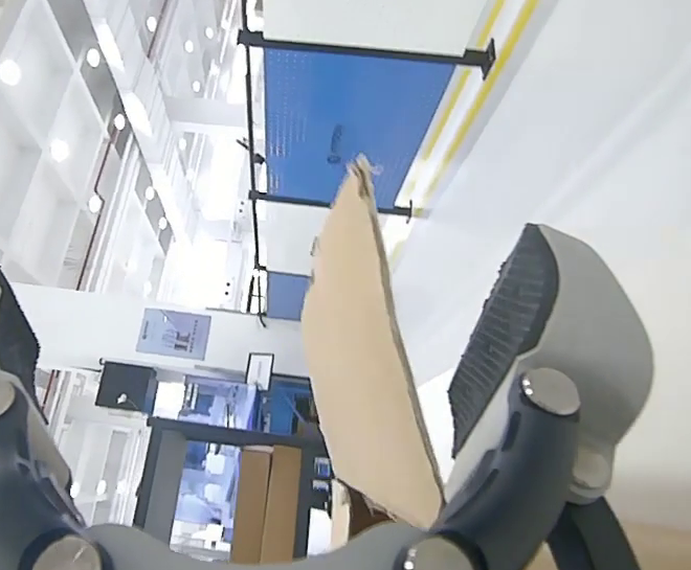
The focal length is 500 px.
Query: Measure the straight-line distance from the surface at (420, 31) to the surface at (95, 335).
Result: Straight line: 2887 mm.
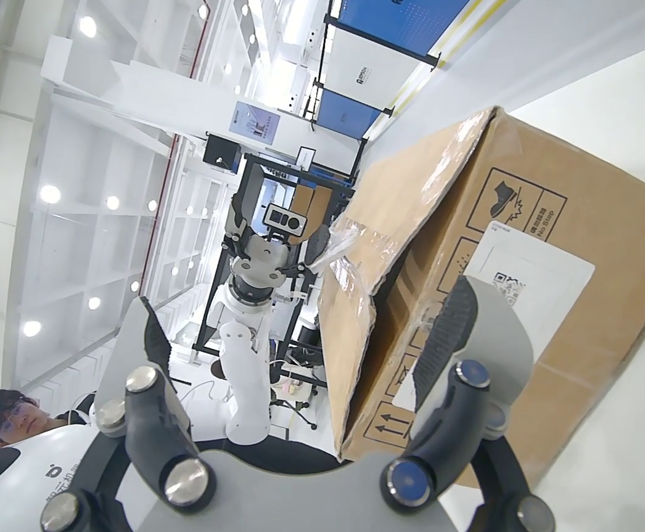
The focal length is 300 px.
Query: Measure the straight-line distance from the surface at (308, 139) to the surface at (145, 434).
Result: Straight line: 4299 mm.
